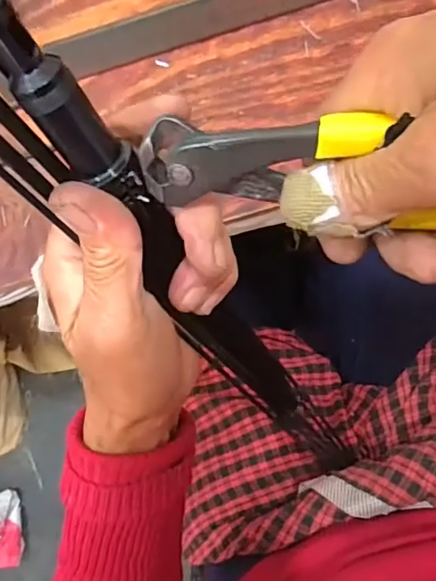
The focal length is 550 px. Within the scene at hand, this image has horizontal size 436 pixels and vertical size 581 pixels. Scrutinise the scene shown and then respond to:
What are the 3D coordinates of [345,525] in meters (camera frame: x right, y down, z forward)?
(0.102, 0.188, 0.425)

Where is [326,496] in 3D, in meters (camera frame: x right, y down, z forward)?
(0.087, 0.165, 0.428)

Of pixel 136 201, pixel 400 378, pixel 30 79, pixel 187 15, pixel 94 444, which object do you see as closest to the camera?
pixel 30 79

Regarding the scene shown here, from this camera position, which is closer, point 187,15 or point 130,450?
point 130,450

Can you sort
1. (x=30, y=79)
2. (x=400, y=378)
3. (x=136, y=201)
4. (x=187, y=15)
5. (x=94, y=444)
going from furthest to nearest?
(x=400, y=378)
(x=187, y=15)
(x=94, y=444)
(x=136, y=201)
(x=30, y=79)

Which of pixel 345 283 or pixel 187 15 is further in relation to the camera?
pixel 345 283

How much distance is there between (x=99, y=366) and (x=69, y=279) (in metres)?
0.036

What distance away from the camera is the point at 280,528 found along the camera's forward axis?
0.446 m

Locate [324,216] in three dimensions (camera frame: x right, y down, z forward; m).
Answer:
(0.036, -0.024, 0.185)

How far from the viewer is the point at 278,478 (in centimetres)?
49.8

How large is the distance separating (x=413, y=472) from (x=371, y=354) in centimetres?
18.0

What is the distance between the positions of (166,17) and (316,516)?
395 millimetres

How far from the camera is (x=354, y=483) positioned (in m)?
0.428

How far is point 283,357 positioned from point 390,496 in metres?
0.195

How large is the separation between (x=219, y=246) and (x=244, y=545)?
339 mm

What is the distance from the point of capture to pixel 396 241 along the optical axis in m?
0.193

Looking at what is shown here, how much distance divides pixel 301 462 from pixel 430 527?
13.7 cm

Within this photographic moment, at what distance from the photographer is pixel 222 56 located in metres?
0.417

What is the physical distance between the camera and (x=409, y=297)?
589 millimetres

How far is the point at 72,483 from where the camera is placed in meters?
0.263

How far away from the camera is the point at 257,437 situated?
51.2cm

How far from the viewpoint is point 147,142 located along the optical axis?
0.629 ft

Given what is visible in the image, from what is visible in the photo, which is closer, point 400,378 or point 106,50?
point 106,50
